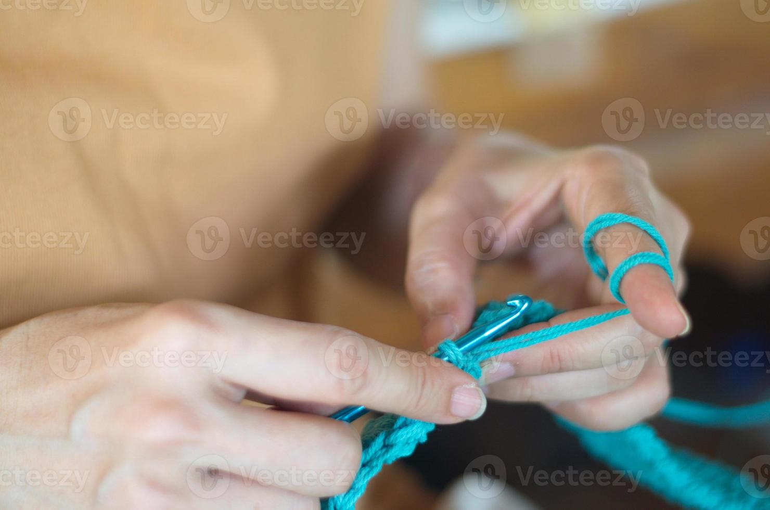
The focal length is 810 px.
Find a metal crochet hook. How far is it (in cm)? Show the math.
Position in the image: (460, 343)
Edge pixels: (336, 419), (531, 301)
Size in the image = √((531 − 336)² + (419 − 301)²) = 228 px
Actual size ≈ 6.0 cm
Distance from the camera = focal length × actual size ÷ size in the image = 810 × 6.0 ÷ 228 = 21.3 cm
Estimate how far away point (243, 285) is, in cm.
27.5
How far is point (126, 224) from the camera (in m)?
0.23
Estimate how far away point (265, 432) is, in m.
0.18
